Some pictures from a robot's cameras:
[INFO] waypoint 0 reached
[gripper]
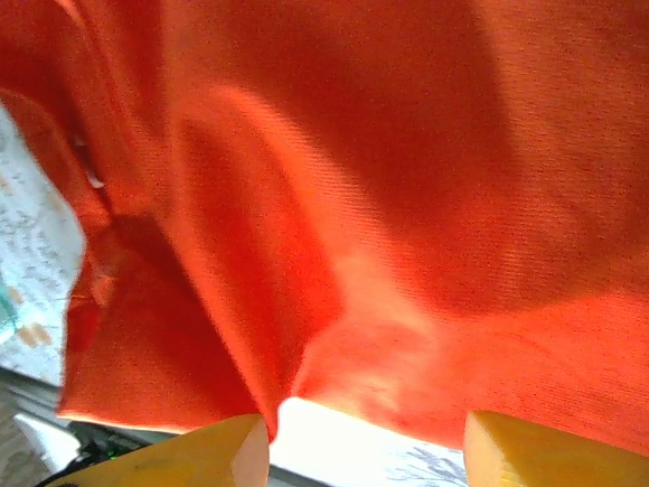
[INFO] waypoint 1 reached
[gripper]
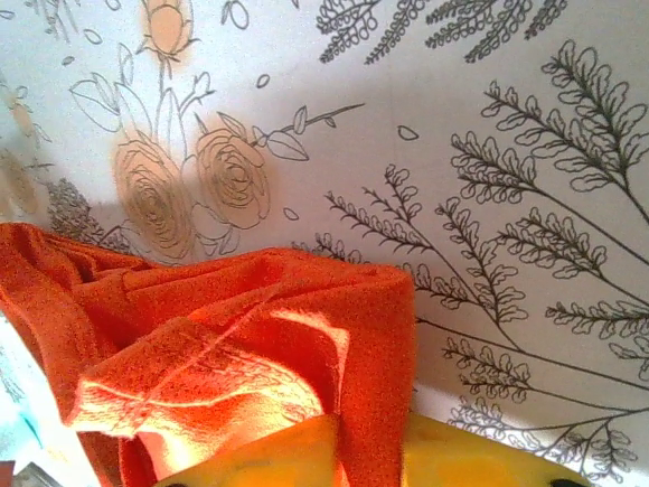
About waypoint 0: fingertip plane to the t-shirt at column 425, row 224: 0.037 metres
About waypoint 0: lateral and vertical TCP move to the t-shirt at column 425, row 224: right: 0.016 metres; up: 0.034 metres
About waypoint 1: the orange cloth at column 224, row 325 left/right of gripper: left
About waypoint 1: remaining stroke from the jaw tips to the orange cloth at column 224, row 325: 0.016 metres
